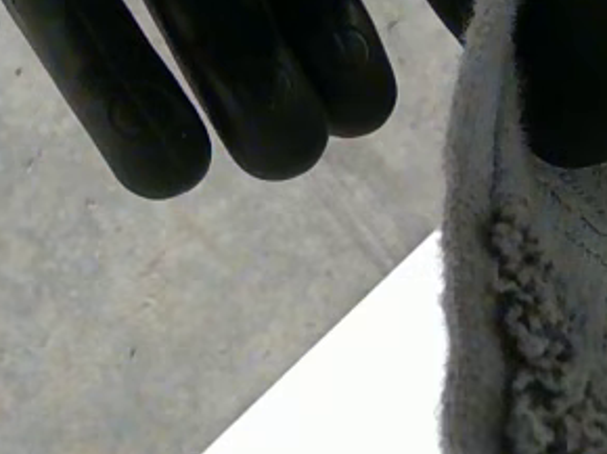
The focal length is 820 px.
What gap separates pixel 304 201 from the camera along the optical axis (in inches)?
27.45

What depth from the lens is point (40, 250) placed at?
627mm

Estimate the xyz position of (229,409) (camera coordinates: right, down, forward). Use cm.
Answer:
(-5.9, 14.8, 68.5)

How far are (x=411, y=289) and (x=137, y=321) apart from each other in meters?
0.221

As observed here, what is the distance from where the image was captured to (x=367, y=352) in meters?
0.644

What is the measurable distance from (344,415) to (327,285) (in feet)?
0.468

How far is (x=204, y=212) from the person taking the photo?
668 millimetres

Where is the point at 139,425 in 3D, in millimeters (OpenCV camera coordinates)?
(-127, 155, 661)

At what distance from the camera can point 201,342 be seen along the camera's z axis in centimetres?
67.5

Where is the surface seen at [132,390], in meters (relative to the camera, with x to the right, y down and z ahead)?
(-0.131, 0.126, 0.658)

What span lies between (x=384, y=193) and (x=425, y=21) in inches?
6.29

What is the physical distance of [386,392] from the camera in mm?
586

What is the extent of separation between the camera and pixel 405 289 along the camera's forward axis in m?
0.686

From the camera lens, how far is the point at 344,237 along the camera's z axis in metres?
0.713

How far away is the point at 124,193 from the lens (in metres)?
0.644
